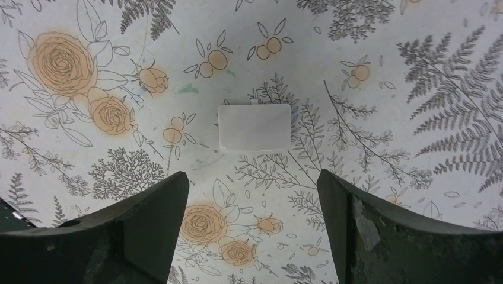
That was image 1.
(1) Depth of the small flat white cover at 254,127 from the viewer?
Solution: 17.3 cm
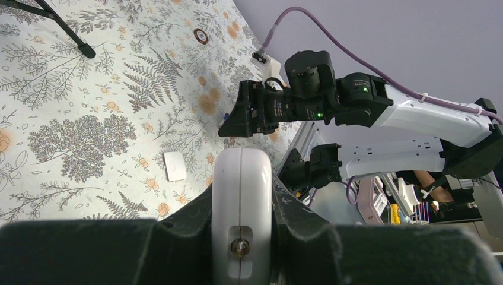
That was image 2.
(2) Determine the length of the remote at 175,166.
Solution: 4.8 cm
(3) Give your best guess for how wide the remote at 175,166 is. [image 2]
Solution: 3.2 cm
